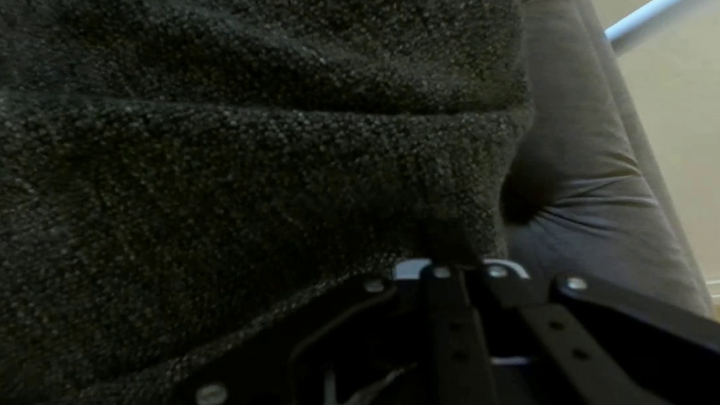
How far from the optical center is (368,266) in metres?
0.18

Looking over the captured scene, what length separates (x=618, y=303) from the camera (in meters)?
0.11

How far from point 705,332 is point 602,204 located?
29.0 centimetres

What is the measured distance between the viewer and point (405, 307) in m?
0.12

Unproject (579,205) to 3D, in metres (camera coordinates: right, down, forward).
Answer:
(0.171, 0.002, 0.380)

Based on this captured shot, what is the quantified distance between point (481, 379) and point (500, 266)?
0.06 metres

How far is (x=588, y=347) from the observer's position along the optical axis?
92 mm

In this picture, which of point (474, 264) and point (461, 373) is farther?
point (474, 264)

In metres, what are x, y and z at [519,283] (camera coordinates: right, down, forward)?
(0.041, 0.021, 0.124)

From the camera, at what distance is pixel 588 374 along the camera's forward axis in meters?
0.08

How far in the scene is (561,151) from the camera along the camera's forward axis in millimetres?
400

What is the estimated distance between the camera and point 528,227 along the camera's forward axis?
0.40 m

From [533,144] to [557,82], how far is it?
0.06m

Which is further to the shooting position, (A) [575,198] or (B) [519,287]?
(A) [575,198]

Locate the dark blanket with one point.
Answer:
[229, 185]

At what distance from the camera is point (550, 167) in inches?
15.66

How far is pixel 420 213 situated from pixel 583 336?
0.08 metres

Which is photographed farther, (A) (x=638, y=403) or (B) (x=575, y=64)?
(B) (x=575, y=64)
